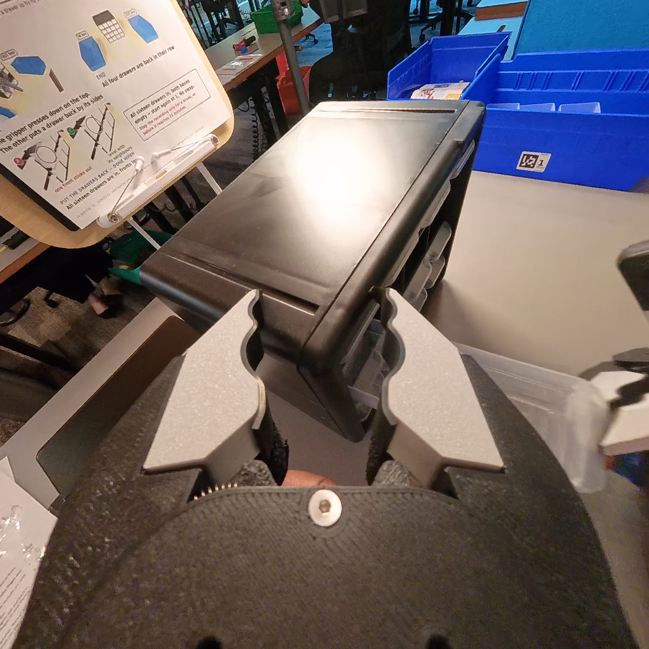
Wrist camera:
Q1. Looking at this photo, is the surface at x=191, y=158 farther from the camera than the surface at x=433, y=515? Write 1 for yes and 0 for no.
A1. 1

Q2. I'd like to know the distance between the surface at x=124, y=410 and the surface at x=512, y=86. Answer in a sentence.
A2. My estimate is 88.7 centimetres.

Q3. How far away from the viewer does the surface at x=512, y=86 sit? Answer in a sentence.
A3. It's about 53.3 centimetres away.

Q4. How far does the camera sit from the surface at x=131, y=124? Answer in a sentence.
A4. The surface at x=131, y=124 sits about 35.0 centimetres away.

